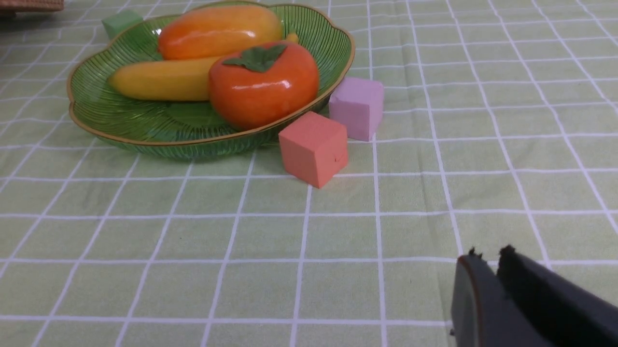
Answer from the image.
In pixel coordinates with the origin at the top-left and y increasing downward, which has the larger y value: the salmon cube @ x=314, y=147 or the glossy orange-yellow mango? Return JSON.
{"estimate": "the salmon cube"}
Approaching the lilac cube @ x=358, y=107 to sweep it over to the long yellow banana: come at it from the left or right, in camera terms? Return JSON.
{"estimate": "right"}
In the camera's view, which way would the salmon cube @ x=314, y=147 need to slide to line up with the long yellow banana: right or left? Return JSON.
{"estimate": "left"}
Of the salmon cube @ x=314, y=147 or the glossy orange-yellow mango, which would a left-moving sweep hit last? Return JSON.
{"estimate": "the glossy orange-yellow mango"}
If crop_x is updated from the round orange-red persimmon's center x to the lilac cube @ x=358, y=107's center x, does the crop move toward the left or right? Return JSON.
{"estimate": "right"}
